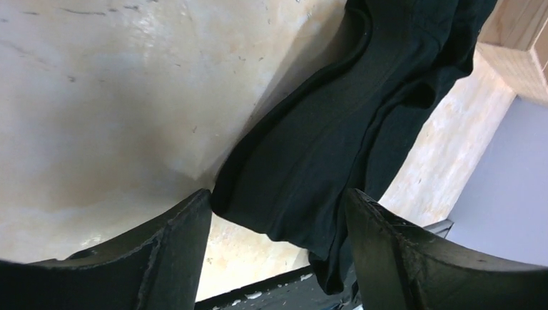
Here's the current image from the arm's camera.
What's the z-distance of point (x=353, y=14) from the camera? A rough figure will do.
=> 162 mm from the camera.
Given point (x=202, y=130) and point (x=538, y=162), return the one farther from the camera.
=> Point (x=538, y=162).
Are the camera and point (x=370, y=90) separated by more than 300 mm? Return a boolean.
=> False
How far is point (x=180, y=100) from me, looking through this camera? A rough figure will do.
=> Its depth is about 122 mm.
